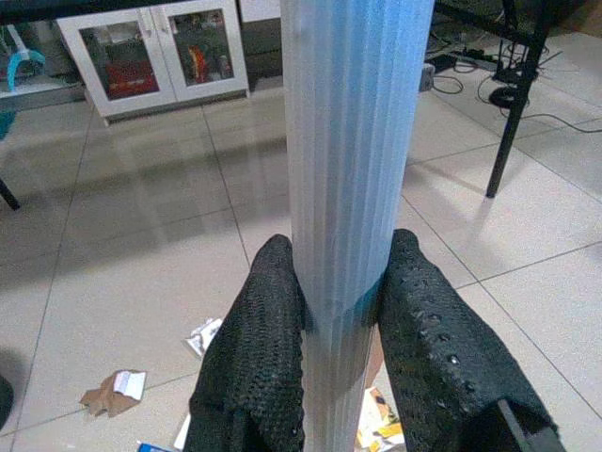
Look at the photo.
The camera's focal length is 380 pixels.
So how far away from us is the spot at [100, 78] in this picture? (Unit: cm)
Its depth is about 153.8 centimetres.
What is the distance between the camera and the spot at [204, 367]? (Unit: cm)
It's about 6.1 centimetres away.
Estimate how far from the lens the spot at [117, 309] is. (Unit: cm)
Roughly 94.6 centimetres.
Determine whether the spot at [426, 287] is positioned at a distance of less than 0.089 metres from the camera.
yes
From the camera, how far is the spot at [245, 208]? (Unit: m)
1.206 metres or so.
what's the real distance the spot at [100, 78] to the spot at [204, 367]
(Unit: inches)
The distance is about 71.1 inches.
